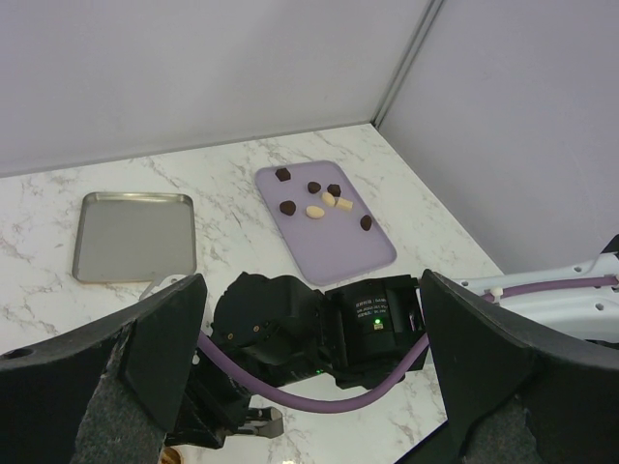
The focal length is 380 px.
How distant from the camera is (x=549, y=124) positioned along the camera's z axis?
0.761 m

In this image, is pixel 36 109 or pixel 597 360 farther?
pixel 36 109

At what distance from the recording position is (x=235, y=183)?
797 mm

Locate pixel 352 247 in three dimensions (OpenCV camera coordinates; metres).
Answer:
(0.077, 0.028, 0.779)

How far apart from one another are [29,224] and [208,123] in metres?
0.384

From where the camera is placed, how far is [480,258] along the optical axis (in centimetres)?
87.8

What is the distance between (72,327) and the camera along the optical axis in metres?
0.536

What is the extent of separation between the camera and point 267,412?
39.4 centimetres

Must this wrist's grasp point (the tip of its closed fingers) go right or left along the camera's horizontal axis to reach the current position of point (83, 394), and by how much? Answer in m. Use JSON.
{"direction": "left", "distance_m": 0.042}

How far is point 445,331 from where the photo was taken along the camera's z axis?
12.0cm

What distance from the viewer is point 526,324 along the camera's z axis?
9.1 centimetres

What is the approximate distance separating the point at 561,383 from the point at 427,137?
1020mm

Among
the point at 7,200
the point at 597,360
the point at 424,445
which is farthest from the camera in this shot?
the point at 7,200

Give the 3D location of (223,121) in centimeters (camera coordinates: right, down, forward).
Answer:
(-20.1, -24.9, 83.4)

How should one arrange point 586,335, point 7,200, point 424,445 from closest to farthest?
point 586,335
point 424,445
point 7,200

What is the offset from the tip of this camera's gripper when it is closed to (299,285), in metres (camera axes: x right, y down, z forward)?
(-0.010, 0.020, 0.133)

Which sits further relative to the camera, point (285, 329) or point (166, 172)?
point (166, 172)

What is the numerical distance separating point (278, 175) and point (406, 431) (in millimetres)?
553

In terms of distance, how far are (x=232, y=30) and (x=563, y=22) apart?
0.612m

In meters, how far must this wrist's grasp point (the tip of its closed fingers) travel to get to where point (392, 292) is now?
0.176

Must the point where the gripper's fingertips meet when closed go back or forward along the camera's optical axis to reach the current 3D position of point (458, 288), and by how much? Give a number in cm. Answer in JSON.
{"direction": "back", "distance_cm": 3.0}

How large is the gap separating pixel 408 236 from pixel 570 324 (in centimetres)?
56.4

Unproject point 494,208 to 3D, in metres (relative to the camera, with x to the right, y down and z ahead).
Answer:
(0.432, -0.062, 0.905)

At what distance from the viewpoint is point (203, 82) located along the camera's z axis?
73.2 centimetres

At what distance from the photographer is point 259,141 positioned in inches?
35.48

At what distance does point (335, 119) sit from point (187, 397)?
85.6 centimetres

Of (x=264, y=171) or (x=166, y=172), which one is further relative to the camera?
(x=264, y=171)
